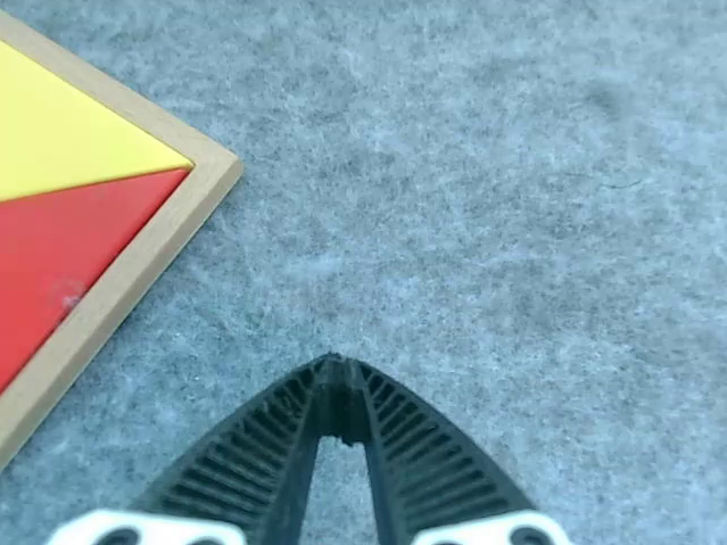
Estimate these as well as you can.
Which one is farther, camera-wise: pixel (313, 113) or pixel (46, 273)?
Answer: pixel (313, 113)
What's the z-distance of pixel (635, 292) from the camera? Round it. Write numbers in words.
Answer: fifteen centimetres
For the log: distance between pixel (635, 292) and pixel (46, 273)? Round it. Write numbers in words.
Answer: seventeen centimetres
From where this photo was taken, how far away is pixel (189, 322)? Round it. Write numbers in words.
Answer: sixteen centimetres
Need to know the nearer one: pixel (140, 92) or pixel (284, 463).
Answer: pixel (284, 463)
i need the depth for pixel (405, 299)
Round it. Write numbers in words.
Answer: sixteen centimetres
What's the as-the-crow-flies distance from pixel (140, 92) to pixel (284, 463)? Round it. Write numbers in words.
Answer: fifteen centimetres
